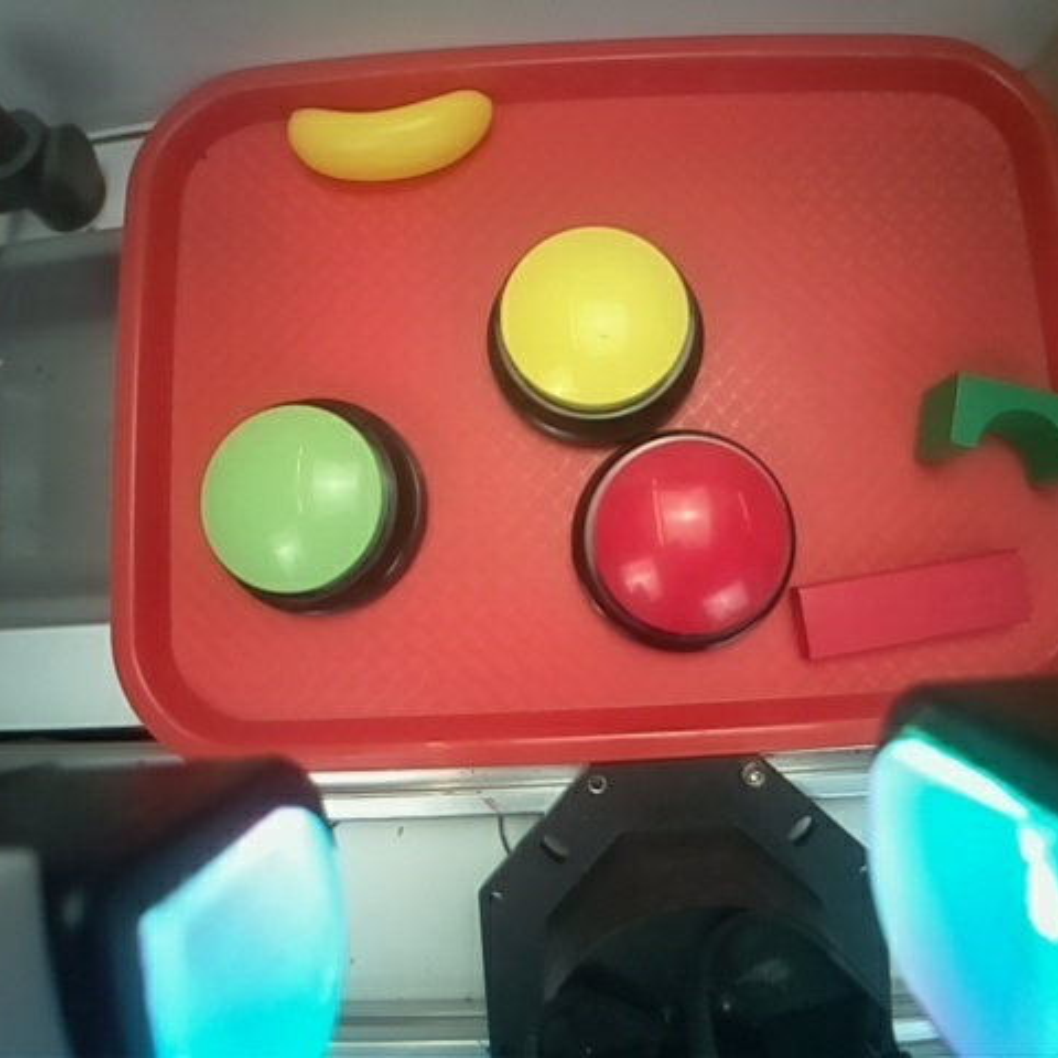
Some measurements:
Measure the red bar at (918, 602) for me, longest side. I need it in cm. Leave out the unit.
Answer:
9.6
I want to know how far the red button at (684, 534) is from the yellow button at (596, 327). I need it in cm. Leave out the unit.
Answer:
8.1
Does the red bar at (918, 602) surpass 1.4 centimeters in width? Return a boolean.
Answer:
True
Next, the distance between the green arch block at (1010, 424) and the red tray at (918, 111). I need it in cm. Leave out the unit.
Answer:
15.3
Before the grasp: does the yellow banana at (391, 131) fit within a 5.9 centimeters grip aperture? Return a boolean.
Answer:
True
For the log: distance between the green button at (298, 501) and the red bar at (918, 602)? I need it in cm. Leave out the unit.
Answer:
23.7
